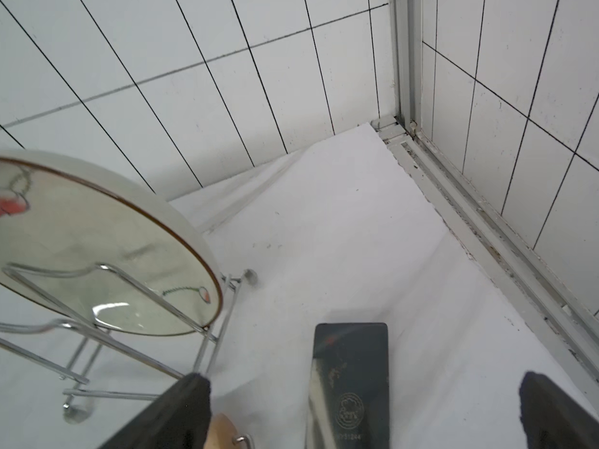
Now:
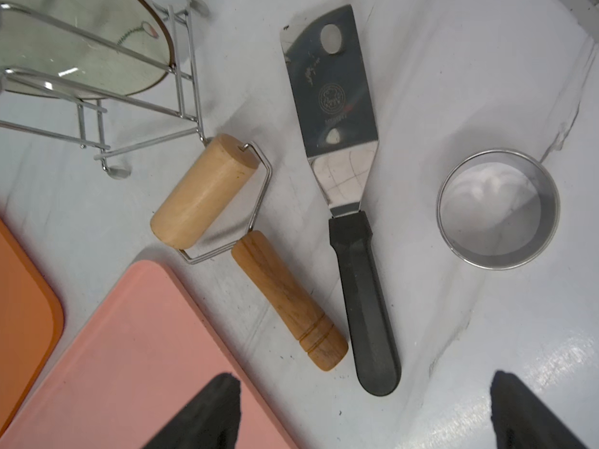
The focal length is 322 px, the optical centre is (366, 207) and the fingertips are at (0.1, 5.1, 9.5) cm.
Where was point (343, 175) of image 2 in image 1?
out of view
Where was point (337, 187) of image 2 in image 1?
out of view
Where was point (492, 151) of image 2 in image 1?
out of view
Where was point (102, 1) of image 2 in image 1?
[177, 266]
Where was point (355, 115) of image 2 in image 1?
[369, 439]
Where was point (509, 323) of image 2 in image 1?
out of view
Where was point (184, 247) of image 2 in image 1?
out of view
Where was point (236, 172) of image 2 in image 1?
out of view
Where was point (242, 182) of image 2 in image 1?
out of view
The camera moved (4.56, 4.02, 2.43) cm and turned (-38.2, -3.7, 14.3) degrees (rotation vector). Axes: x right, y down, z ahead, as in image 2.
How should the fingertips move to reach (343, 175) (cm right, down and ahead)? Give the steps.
In image 1: out of view, so can't triangulate
Depth ~ 25.2 cm
Right of the camera = (x - centre x) * depth / focal length = (343 - 366) * 25.2 / 322 = -1.8 cm
Down from the camera = (y - centre y) * depth / focal length = (175 - 207) * 25.2 / 322 = -2.5 cm
Offset = (right, down, depth) - fingertips = (-1.8, -2.5, 25.2) - (0.1, 5.1, 9.5) = (-1.9, -7.6, 15.7) cm
Between the fingers? no
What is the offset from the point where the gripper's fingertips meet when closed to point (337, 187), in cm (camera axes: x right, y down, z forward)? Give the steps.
In image 1: out of view, so can't triangulate
Depth ~ 25.0 cm
Right of the camera ~ -2.3 cm
Down from the camera ~ -1.4 cm
Offset = (right, down, depth) - fingertips = (-2.3, -1.4, 25.0) - (0.1, 5.1, 9.5) = (-2.4, -6.5, 15.5) cm
Between the fingers? no
